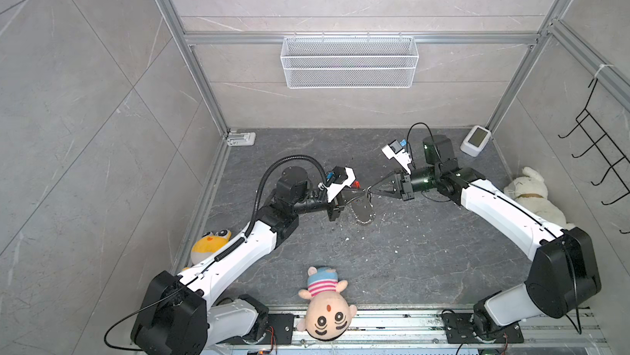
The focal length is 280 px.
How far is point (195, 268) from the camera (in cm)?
45.6
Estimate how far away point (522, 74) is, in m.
1.038
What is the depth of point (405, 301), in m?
0.801
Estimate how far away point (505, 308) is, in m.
0.593
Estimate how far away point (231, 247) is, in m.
0.506
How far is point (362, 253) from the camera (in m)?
0.885
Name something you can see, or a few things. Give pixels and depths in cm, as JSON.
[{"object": "plush doll striped hat", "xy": [329, 314], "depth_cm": 70.2}, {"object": "white wire mesh basket", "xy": [394, 67], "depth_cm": 89.9}, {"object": "white digital clock device", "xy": [479, 136], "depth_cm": 114.9}]
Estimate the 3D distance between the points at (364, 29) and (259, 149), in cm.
62.5
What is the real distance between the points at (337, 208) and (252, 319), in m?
0.309
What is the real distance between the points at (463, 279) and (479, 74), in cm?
73.0
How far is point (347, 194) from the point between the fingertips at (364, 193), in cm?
6.4
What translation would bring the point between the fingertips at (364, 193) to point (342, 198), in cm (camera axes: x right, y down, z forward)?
-5.7, 0.6, -5.7
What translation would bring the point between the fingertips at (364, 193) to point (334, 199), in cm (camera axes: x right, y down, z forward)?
-7.6, 0.4, -7.0
